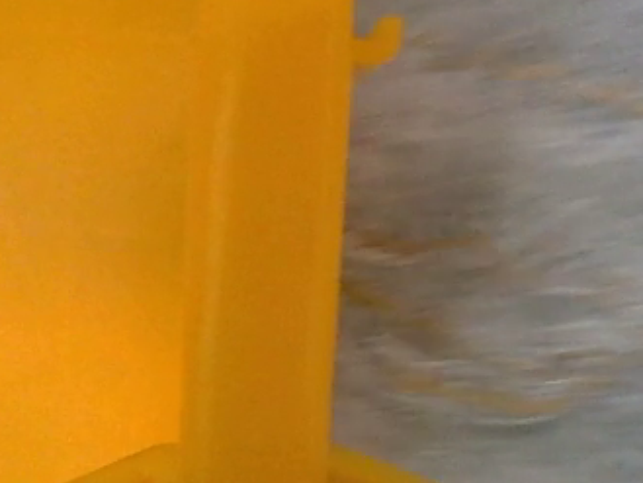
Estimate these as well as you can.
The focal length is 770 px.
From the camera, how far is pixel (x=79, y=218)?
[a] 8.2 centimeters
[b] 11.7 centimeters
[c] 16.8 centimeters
[b] 11.7 centimeters
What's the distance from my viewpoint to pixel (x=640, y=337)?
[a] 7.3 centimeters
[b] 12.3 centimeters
[b] 12.3 centimeters
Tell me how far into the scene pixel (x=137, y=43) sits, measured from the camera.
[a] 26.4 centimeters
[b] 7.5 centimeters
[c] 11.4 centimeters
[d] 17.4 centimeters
[c] 11.4 centimeters
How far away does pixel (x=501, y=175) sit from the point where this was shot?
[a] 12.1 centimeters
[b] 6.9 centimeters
[a] 12.1 centimeters
